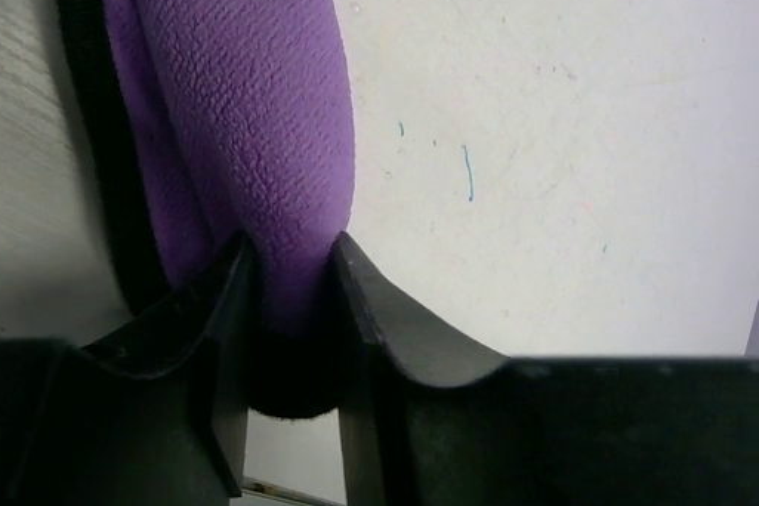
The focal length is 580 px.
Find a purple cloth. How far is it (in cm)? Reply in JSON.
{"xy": [221, 19], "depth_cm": 12.0}
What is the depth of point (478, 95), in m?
0.238
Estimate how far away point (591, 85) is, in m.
0.294
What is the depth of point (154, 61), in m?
0.129
